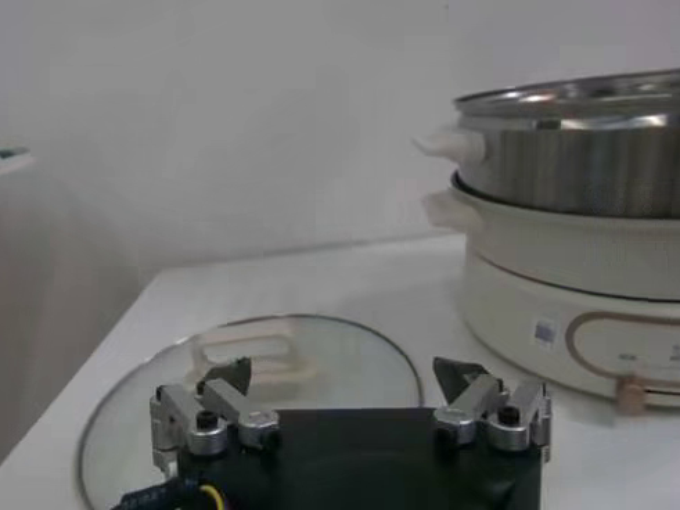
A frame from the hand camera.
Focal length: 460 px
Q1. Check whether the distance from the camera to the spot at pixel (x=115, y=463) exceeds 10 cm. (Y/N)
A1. Y

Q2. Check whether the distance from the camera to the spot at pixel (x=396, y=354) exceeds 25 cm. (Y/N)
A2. Y

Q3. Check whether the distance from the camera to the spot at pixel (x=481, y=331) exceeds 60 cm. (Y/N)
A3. N

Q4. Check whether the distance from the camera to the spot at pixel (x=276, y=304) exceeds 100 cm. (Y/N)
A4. N

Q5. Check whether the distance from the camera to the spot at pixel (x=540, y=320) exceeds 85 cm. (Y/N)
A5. N

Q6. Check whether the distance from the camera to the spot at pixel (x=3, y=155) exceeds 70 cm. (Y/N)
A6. N

